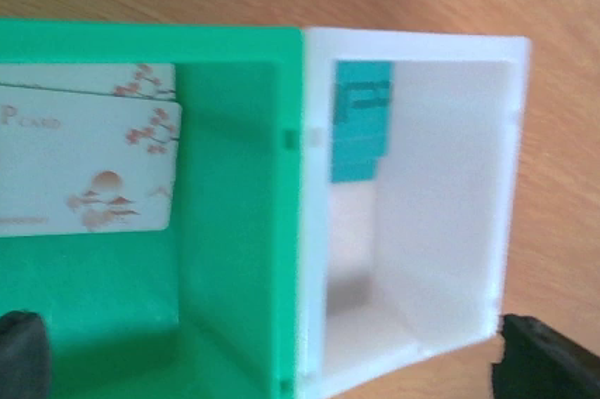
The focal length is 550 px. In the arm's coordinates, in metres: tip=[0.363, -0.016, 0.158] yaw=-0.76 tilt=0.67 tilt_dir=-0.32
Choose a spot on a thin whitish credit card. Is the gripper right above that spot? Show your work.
Thin whitish credit card: pixel (35, 160)
Where the gripper would land: (60, 181)
Error right in the image ≈ -0.008 m
Error up in the image ≈ 0.009 m
Image right, in the arm's axes = (cos(yaw), sin(yaw)) = (cos(-0.76), sin(-0.76)) = (0.725, -0.689)
Image up, in the arm's axes = (-sin(yaw), cos(yaw)) = (0.689, 0.725)
Move = error right × image right + error up × image up = -0.008 × (0.725, -0.689) + 0.009 × (0.689, 0.725) = (0.000, 0.012) m
Target = tip + move = (0.363, -0.016) + (0.000, 0.012) = (0.363, -0.004) m
Length of the move = √(0.000² + 0.012²) = 0.012 m
Lined up (within 0.02 m)? 0.012 < 0.02, so yes
